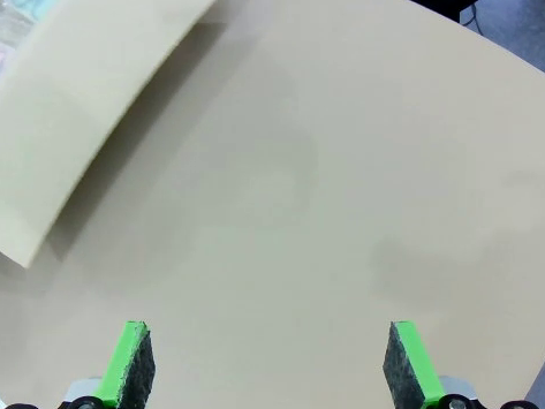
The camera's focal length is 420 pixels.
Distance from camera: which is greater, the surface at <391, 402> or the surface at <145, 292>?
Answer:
The surface at <145, 292>
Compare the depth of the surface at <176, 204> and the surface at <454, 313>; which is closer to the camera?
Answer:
The surface at <454, 313>
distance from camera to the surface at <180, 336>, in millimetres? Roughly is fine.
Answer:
352 millimetres
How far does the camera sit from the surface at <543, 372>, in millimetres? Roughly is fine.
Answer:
832 millimetres
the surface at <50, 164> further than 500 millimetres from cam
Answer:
Nope
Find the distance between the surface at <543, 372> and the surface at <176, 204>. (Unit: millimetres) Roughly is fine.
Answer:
989 millimetres
